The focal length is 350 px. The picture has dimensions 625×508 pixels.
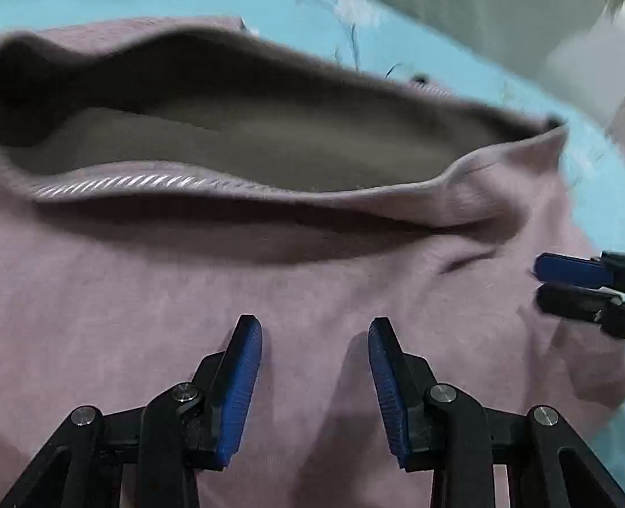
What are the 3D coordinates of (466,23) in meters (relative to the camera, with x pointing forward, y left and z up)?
(0.338, -0.193, 0.284)

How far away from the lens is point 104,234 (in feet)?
0.389

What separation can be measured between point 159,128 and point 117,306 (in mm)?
76

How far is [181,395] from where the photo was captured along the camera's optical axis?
0.249 ft

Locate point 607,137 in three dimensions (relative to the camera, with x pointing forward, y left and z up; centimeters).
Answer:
(52.4, -63.1, 23.6)

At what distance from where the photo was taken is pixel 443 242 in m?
0.173

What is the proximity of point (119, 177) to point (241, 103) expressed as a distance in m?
0.071

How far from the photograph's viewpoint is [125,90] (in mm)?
132

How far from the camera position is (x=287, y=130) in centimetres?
15.6

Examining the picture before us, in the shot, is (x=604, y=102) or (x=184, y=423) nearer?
(x=184, y=423)

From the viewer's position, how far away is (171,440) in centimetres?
6.2

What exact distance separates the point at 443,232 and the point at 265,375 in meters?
0.115

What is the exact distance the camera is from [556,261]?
185mm

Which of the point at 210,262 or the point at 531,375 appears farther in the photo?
the point at 531,375

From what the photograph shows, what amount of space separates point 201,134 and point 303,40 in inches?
4.87

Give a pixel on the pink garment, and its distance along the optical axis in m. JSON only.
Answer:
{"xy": [152, 286], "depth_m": 0.119}

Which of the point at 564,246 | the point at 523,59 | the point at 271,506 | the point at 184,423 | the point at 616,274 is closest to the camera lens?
the point at 184,423

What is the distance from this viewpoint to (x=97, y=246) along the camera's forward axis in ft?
0.381
